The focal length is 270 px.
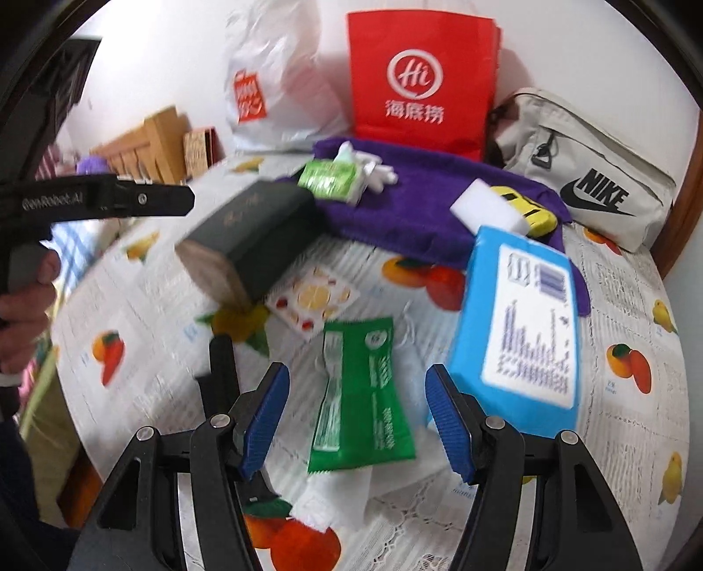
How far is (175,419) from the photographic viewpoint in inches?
6.31

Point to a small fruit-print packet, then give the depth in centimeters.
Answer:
[311, 299], 23.1 centimeters

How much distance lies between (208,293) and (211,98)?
766 millimetres

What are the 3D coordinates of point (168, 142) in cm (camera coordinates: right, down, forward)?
(-65.7, -54.2, 64.7)

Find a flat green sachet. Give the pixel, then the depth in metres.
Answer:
[364, 395], 0.154 metres

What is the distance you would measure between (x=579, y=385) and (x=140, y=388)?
33.1 centimetres

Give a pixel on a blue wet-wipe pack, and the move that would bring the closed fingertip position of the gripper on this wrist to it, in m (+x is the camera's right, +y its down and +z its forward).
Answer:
(518, 320), offset (0.096, -0.023, 0.013)

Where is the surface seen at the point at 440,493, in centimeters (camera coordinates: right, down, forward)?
(5.2, 12.2, 13.1)

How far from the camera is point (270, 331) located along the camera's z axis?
21.3 cm

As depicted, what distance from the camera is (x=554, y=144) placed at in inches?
10.52

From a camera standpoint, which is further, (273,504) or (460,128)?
(460,128)

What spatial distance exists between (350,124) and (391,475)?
0.53m

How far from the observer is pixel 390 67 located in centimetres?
30.1

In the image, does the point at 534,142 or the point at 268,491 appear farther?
the point at 534,142

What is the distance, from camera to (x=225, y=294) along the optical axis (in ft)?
0.68

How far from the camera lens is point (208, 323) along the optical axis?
0.22 meters

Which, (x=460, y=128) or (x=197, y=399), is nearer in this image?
(x=197, y=399)

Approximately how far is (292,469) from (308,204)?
220 mm

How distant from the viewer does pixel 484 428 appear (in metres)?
0.07

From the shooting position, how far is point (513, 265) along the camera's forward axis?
16.9 centimetres
